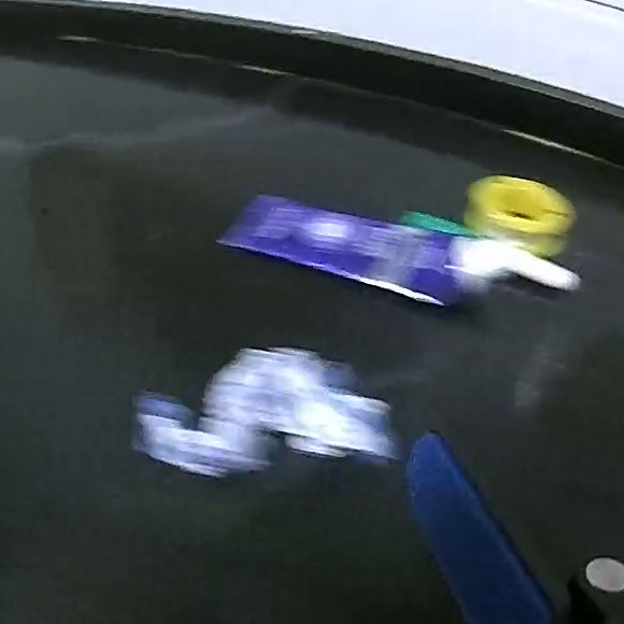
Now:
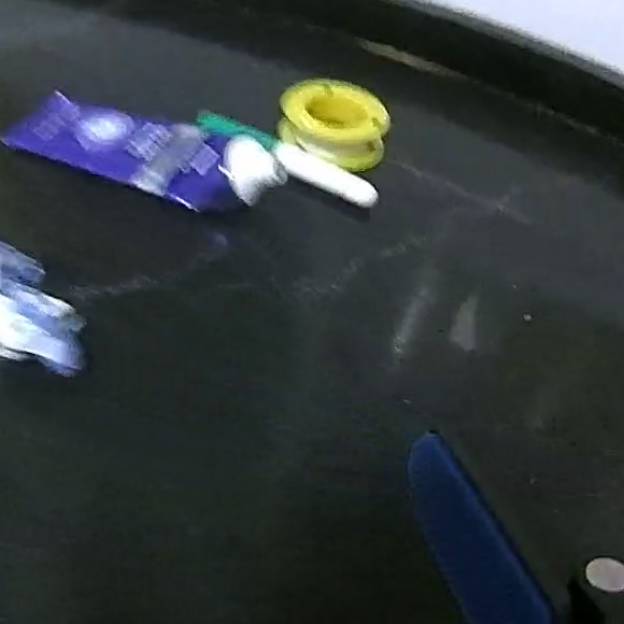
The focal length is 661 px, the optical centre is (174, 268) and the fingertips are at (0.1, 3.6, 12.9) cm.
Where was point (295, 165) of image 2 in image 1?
[501, 257]
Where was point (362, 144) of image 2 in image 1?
[549, 234]
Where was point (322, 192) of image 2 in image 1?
[526, 280]
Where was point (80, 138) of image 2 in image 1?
[307, 239]
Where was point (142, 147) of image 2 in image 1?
[372, 248]
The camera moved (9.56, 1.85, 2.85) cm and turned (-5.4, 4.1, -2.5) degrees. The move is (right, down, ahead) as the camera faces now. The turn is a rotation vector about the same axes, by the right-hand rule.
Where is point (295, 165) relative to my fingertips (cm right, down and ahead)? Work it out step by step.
Same point in image 1: (501, 257)
Lens distortion: too large to triangulate
Depth by eye: about 31.6 cm
Right of the camera: about 5.9 cm
Down from the camera: about -5.1 cm
From the fingertips = (right, down, depth) - fingertips = (5.9, -5.1, 31.6) - (0.1, 3.6, 12.9) = (5.8, -8.7, 18.7) cm
Between the fingers? no
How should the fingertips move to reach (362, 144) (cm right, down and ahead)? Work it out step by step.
Same point in image 1: (549, 234)
Lens distortion: too large to triangulate
Depth by eye: about 32.0 cm
Right of the camera: about 9.5 cm
Down from the camera: about -6.3 cm
From the fingertips = (right, down, depth) - fingertips = (9.5, -6.3, 32.0) - (0.1, 3.6, 12.9) = (9.4, -9.9, 19.1) cm
Between the fingers? no
